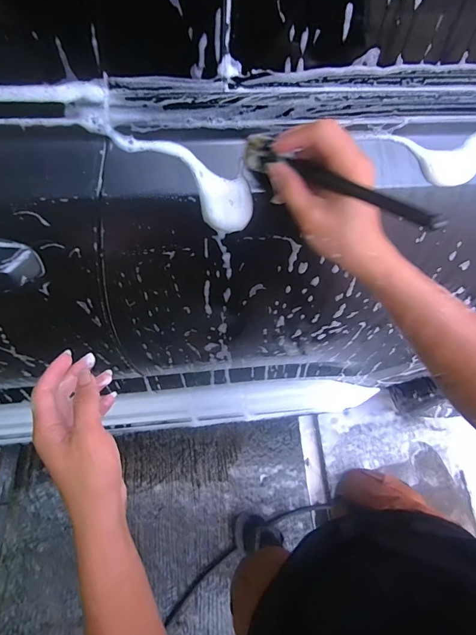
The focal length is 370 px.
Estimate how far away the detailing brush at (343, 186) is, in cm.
32.1
